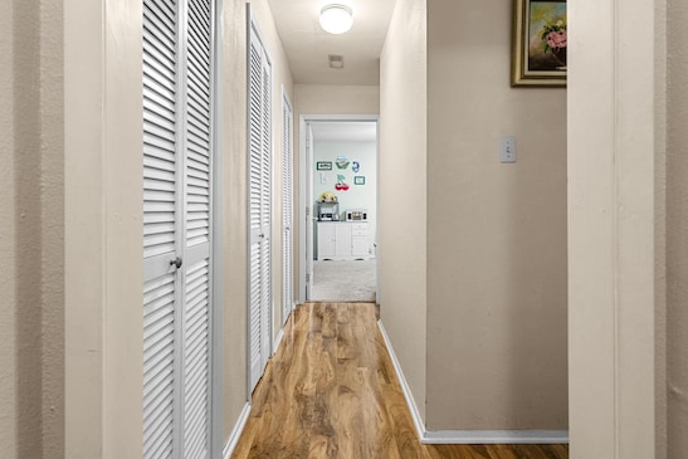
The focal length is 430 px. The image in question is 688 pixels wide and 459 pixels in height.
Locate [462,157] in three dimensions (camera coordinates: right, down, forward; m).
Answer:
(0.55, -0.34, 2.00)

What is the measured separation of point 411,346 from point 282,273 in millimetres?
1752

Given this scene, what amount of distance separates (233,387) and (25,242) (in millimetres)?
1577

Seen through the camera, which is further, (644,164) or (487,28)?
(487,28)

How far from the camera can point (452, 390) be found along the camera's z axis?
6.65 ft

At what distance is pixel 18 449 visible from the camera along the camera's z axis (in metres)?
0.59

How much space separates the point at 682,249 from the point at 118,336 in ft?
2.96

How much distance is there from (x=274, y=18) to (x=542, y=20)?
2.08 meters

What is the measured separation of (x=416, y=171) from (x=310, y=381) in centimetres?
148

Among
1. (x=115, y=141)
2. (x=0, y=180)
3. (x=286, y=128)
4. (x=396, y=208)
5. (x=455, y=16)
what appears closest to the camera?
(x=0, y=180)

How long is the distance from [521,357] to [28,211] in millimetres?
2023

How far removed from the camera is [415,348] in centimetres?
229

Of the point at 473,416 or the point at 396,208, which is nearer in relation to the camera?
the point at 473,416

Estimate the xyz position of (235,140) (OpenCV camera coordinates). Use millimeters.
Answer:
(-520, -430, 2053)

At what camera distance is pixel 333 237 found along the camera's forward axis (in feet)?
28.8

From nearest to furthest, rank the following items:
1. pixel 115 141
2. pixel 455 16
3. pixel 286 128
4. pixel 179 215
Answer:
pixel 115 141 < pixel 179 215 < pixel 455 16 < pixel 286 128

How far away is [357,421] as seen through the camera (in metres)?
2.20

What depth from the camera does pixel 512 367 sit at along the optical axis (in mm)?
2030

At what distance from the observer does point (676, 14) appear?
66cm

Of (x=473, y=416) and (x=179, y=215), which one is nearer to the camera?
(x=179, y=215)

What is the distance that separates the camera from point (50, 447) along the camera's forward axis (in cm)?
62

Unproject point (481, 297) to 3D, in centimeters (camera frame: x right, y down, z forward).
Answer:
(64, 32, 202)

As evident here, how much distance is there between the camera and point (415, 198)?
7.55 ft
